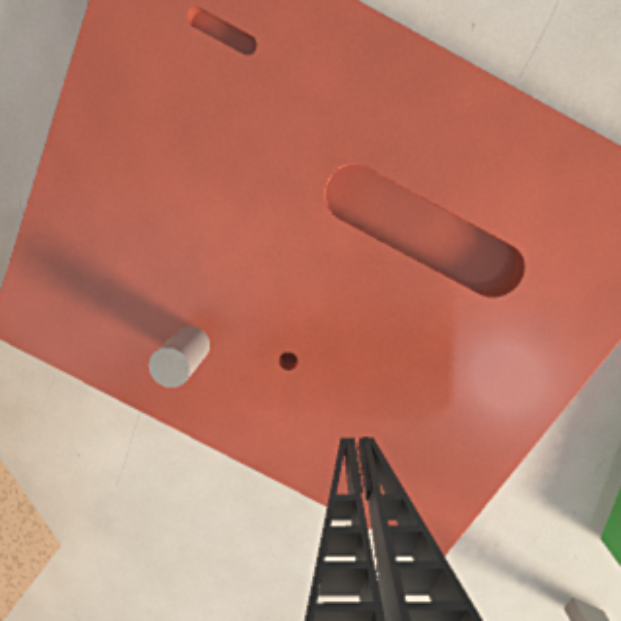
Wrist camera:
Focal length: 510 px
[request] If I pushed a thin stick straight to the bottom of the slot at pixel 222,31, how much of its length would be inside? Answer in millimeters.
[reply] 6 millimeters
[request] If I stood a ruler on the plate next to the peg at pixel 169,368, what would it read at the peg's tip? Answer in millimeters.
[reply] 27 millimeters
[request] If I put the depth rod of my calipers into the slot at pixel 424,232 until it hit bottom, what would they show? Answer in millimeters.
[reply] 9 millimeters
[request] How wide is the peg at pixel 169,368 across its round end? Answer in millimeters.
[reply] 13 millimeters
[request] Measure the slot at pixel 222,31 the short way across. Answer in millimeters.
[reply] 6 millimeters
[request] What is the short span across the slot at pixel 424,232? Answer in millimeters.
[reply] 18 millimeters
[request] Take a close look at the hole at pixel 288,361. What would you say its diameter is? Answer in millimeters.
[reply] 7 millimeters
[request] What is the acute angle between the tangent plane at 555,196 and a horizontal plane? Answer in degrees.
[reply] 0 degrees
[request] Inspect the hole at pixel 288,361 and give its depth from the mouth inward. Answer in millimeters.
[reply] 7 millimeters
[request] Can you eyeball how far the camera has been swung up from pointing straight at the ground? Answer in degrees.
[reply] 13 degrees
